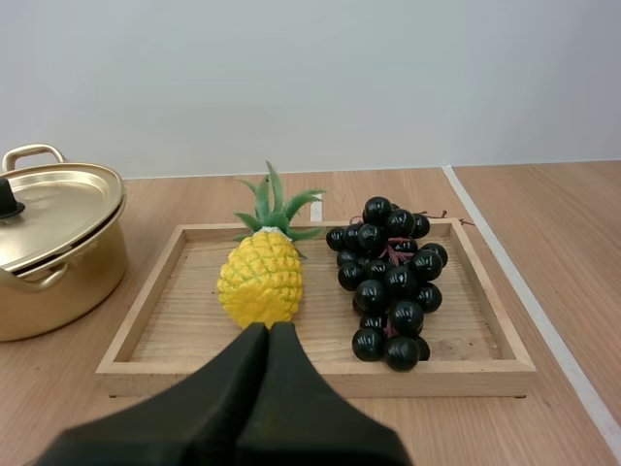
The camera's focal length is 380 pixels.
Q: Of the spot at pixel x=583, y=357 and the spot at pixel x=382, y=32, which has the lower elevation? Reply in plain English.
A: It's the spot at pixel x=583, y=357.
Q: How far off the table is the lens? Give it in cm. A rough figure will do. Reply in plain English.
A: It's 22 centimeters up.
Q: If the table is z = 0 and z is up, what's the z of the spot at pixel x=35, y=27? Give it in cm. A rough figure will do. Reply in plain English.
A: It's 18 centimeters up.
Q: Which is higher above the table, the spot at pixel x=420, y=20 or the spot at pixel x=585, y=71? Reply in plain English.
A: The spot at pixel x=420, y=20 is higher.
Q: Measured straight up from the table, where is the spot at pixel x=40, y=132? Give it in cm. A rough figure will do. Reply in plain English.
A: Its height is 7 centimeters.
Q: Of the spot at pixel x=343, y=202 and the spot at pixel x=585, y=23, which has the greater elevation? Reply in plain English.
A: The spot at pixel x=585, y=23 is higher.
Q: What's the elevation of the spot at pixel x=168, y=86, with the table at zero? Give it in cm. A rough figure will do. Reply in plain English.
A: It's 12 centimeters up.
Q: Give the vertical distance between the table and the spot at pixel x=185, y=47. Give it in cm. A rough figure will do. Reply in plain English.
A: It's 15 centimeters up.
